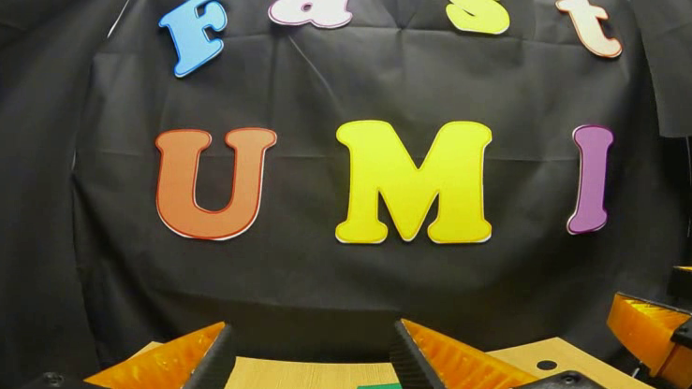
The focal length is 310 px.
What depth does the camera see the point at (402, 133) at?
Options: 616 millimeters | 901 millimeters
616 millimeters
What depth does the camera see the point at (434, 381) at?
Options: 27 millimeters | 15 millimeters | 48 millimeters | 86 millimeters
86 millimeters
What depth does the camera see the point at (258, 47) at?
Options: 620 millimeters | 383 millimeters
620 millimeters
What depth does the camera see the point at (518, 175) at?
Options: 1234 millimeters | 628 millimeters
628 millimeters
What depth does the camera see the point at (232, 92) at?
Options: 1285 millimeters | 617 millimeters
617 millimeters
What depth does the camera see the point at (568, 236) at?
Options: 604 millimeters | 923 millimeters
604 millimeters
What is the depth value of the point at (524, 343)?
Options: 1336 millimeters | 611 millimeters
611 millimeters
Report the point-to-point distance between the point at (258, 47) and the point at (568, 236).
Options: 623 millimeters | 414 millimeters | 936 millimeters | 276 millimeters
936 millimeters
